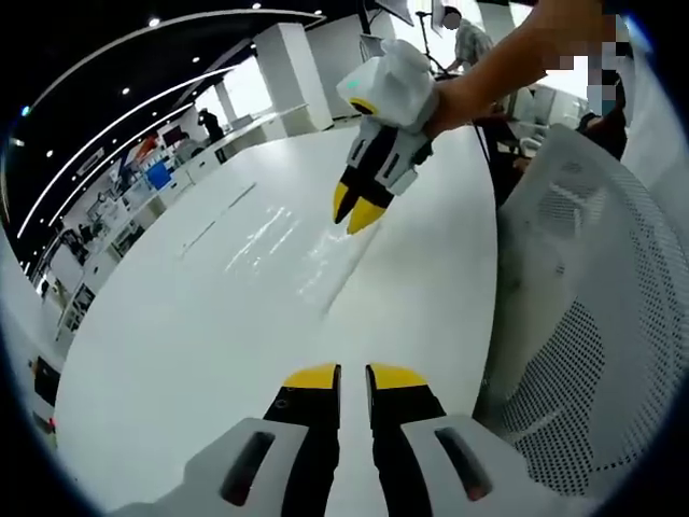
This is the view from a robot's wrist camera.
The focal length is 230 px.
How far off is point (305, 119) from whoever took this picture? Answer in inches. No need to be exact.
125 inches
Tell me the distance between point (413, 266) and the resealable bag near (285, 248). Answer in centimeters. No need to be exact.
19 centimeters
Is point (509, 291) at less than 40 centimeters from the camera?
yes
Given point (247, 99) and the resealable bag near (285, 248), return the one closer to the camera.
the resealable bag near (285, 248)
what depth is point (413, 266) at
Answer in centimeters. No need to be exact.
26 centimeters
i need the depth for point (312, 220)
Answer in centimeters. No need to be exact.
37 centimeters
